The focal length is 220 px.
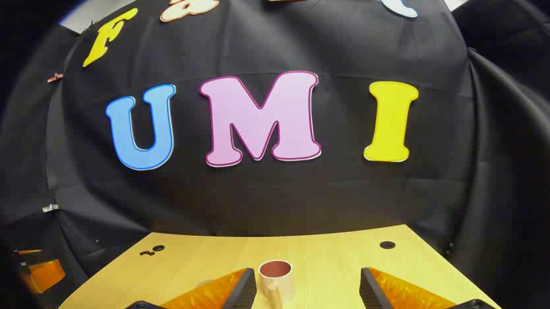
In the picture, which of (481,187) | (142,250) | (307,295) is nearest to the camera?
(307,295)

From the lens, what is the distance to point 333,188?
664 mm

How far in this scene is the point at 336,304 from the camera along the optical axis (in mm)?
344

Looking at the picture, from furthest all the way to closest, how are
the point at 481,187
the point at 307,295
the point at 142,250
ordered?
1. the point at 142,250
2. the point at 481,187
3. the point at 307,295

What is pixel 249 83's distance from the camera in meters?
0.598

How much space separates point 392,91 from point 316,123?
27.5 cm

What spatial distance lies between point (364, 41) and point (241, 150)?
21.50 inches

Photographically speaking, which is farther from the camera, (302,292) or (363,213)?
(363,213)

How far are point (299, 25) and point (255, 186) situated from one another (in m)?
0.600

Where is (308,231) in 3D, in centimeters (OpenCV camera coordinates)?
(11.5, 31.5, 71.2)

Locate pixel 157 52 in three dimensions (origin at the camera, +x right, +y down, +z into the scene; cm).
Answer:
(-42.5, -41.6, 58.2)

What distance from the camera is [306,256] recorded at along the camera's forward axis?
0.578 metres

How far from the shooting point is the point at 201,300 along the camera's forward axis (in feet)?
0.283

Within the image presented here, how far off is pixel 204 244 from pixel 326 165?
1.832 feet

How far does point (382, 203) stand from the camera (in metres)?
0.658

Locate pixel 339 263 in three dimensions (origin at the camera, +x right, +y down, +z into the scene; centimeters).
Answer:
(17.8, 35.1, 51.0)

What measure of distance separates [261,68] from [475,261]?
3.566 feet

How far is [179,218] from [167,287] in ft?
1.138

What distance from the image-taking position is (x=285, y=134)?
2.070 feet

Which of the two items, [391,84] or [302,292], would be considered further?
[391,84]

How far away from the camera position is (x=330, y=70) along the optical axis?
0.572 m

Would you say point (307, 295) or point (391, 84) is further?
point (391, 84)

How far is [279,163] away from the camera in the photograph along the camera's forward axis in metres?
0.652
